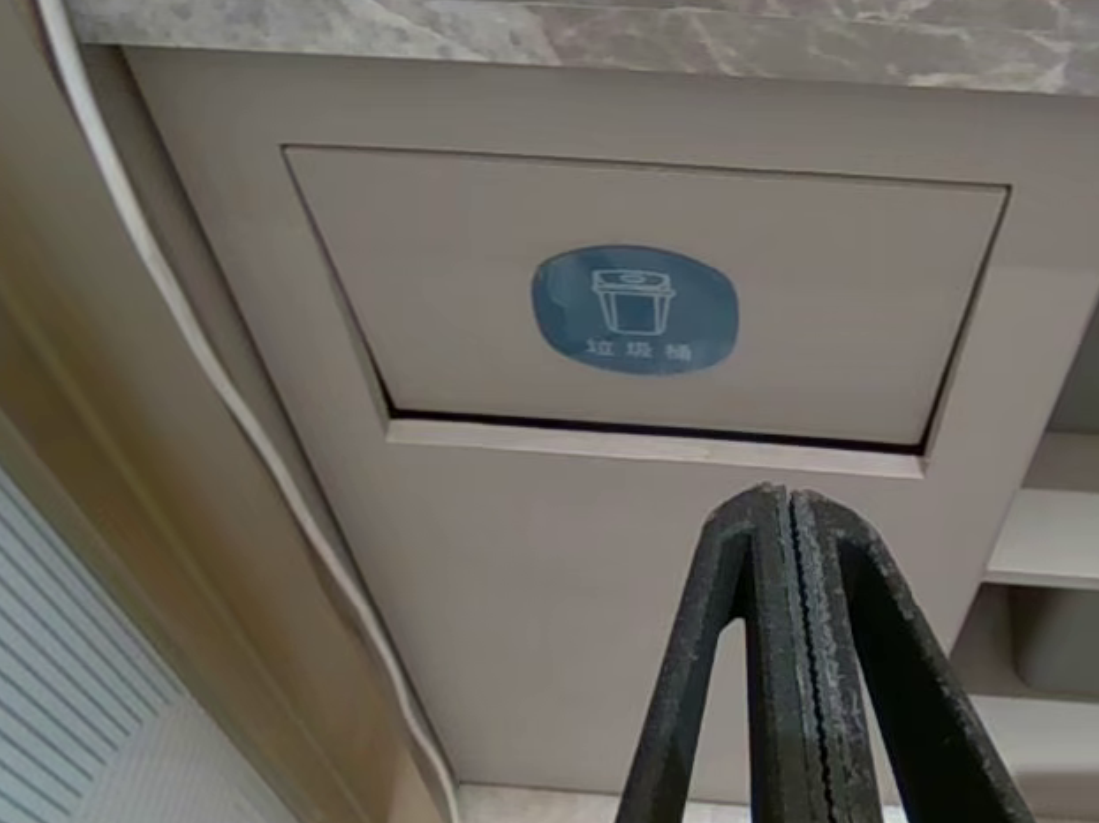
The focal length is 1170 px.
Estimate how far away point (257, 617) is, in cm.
74.9
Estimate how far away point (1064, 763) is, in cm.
112.7
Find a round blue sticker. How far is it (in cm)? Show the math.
Location: (635, 304)
Endpoints: (534, 310), (737, 310)
Span in the image = 737 - 534 = 203 px
True span ~ 9.9 cm
Distance = focal length * true span / span in the image = 1170 * 9.9 / 203 = 57.1 cm
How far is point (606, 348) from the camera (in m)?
0.596
